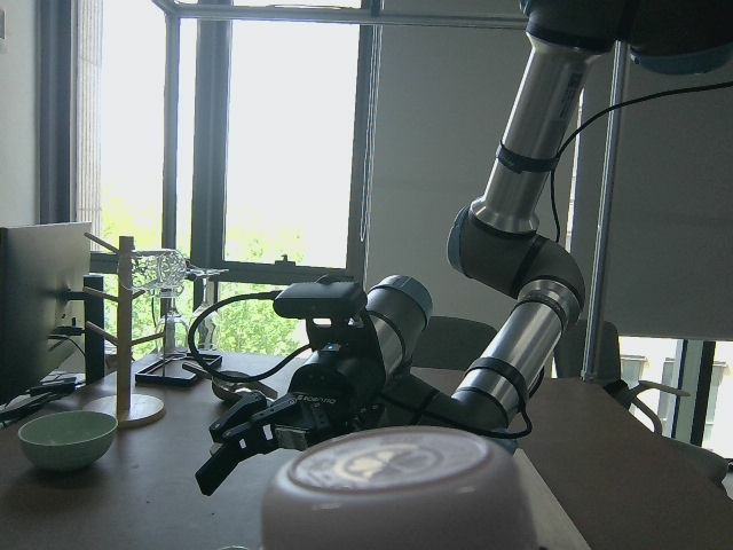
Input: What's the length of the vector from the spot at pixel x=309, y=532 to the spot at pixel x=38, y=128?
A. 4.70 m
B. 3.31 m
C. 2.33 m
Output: B. 3.31 m
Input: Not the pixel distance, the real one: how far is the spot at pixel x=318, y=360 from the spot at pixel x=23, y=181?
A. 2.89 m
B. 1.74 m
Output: A. 2.89 m
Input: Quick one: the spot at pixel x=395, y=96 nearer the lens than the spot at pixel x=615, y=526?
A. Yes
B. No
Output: B. No
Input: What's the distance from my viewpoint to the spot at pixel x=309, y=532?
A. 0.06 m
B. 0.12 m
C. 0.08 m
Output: B. 0.12 m
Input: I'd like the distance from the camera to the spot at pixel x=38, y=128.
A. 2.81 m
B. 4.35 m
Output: A. 2.81 m
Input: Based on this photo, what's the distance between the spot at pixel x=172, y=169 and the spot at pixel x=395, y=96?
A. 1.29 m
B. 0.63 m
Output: A. 1.29 m
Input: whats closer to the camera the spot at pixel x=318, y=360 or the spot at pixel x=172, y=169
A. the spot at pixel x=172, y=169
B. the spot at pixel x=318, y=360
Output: B. the spot at pixel x=318, y=360
